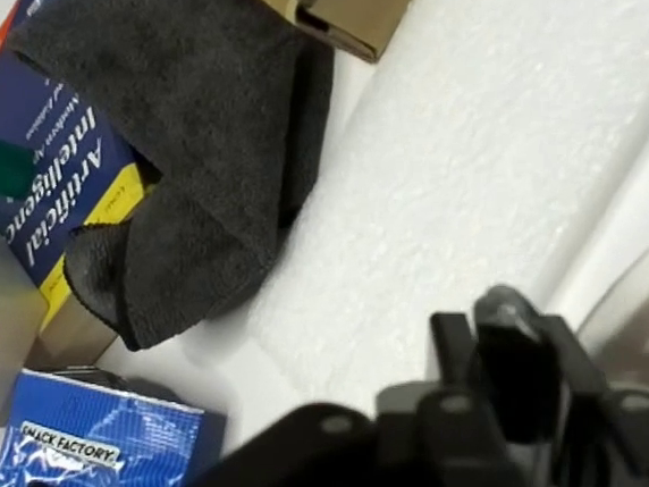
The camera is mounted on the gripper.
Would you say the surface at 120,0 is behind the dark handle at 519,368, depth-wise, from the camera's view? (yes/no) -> Yes.
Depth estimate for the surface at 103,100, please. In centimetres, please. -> 36.4 centimetres.
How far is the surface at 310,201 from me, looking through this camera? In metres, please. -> 0.341 metres.
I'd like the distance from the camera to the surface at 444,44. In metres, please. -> 0.311 metres.
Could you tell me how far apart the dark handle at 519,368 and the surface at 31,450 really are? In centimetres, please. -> 31.1 centimetres.
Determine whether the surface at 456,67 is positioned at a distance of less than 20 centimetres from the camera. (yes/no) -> No.
